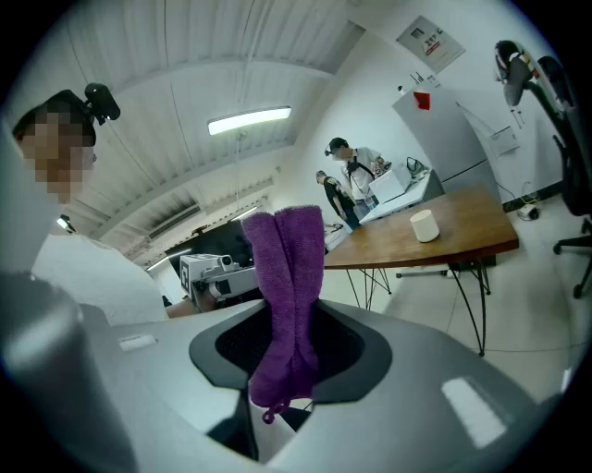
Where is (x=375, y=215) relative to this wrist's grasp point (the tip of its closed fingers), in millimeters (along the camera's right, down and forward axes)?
(738, -221, 1068)

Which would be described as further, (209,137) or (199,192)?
(199,192)

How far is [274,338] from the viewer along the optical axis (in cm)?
9.4

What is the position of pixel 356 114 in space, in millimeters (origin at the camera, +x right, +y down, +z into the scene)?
(1007, -1972, 1767)

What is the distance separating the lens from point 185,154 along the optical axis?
1840mm

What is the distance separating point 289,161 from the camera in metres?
3.736

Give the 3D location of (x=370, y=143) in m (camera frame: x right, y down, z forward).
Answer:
(1.230, -1.480, 1.892)

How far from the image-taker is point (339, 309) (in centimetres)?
8.1

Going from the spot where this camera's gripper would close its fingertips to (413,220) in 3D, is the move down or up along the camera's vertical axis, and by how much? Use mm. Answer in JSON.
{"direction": "up", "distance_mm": 106}

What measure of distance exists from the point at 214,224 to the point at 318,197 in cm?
393.2

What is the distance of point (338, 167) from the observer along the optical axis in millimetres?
2638

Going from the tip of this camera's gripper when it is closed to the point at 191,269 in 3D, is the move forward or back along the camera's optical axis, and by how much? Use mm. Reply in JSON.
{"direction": "forward", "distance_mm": 82}

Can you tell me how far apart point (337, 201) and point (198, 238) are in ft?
7.934

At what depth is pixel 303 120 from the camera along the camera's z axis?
103.32 inches

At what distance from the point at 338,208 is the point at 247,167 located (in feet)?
8.671

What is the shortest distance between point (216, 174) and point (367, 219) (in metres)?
3.285

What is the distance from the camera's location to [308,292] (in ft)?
0.315

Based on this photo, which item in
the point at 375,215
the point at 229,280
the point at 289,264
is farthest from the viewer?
the point at 375,215

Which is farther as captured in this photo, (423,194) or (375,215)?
(375,215)

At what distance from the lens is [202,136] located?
1.740 m

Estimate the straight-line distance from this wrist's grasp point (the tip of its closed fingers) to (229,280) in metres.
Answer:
0.110

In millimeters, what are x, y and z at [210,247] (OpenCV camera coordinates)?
(-1374, 213, 2065)

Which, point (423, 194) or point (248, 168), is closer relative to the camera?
point (423, 194)

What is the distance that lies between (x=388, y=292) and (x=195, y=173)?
356.0 centimetres

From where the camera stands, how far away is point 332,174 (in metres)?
2.842

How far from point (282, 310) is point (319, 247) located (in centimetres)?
5.4

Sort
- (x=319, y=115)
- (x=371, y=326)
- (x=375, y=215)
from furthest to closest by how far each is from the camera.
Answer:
(x=319, y=115) > (x=375, y=215) > (x=371, y=326)
